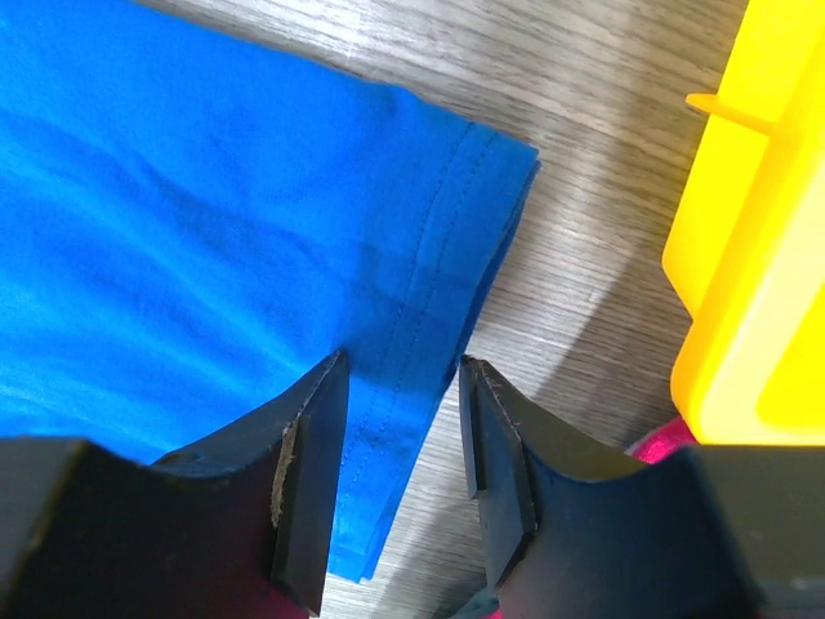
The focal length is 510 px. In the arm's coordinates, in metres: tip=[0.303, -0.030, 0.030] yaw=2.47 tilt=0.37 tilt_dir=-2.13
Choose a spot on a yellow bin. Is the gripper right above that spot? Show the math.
Yellow bin: at (743, 261)
Going straight down, the gripper lands at: (406, 356)
Gap right in the image ≈ 0.059 m
Gap up in the image ≈ 0.056 m
Image right, in the arm's axes = (cos(yaw), sin(yaw)) = (cos(2.47), sin(2.47)) = (-0.783, 0.622)
Image up, in the arm's axes = (-sin(yaw), cos(yaw)) = (-0.622, -0.783)
Move = gap right × image right + gap up × image up = 0.059 × (-0.783, 0.622) + 0.056 × (-0.622, -0.783) = (-0.081, -0.007) m
New position = tip + move = (0.303, -0.030) + (-0.081, -0.007) = (0.222, -0.037) m
Distance to move = √((-0.081)² + (-0.007)²) = 0.081 m
Lined up (within 0.02 m)? 0.081 ≥ 0.02, so no
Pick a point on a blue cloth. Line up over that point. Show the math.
Blue cloth: at (230, 212)
Going straight down, the gripper lands at: (406, 356)
Gap right in the image ≈ -0.049 m
Gap up in the image ≈ 0.044 m
Image right, in the arm's axes = (cos(yaw), sin(yaw)) = (cos(2.47), sin(2.47)) = (-0.783, 0.622)
Image up, in the arm's axes = (-sin(yaw), cos(yaw)) = (-0.622, -0.783)
Move = gap right × image right + gap up × image up = -0.049 × (-0.783, 0.622) + 0.044 × (-0.622, -0.783) = (0.011, -0.065) m
New position = tip + move = (0.303, -0.030) + (0.011, -0.065) = (0.314, -0.095) m
Distance to move = √(0.011² + (-0.065)²) = 0.066 m
Lined up before the move (within 0.02 m)? 0.066 ≥ 0.02, so no
